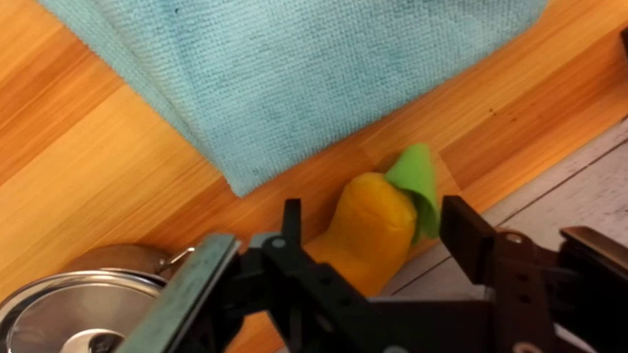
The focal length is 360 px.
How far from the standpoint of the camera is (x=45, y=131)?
16.1cm

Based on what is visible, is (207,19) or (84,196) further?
(84,196)

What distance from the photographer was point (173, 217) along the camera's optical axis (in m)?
0.183

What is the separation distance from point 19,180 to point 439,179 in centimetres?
20.3

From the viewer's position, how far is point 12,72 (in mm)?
151

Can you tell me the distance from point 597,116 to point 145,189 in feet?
0.765

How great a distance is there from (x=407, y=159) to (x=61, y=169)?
0.526 ft

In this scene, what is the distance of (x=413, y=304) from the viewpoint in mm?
95

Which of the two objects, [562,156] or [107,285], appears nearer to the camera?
[107,285]

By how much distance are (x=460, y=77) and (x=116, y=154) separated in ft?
0.543

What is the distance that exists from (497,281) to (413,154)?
3.45 inches

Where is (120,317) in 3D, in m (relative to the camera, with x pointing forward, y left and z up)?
(0.163, 0.086, -0.063)

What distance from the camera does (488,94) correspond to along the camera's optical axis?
0.586ft

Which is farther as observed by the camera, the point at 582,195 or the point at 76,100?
the point at 582,195

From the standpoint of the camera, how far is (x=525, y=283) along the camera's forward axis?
0.308ft

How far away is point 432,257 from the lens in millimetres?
212

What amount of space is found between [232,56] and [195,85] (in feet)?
0.063

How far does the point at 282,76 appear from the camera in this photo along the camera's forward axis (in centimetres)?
15.4

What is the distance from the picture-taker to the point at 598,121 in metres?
0.191

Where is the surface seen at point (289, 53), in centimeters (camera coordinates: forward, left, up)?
(15.2, 1.0, 5.2)

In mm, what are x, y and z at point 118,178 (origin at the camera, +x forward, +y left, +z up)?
(172, 92, -1)
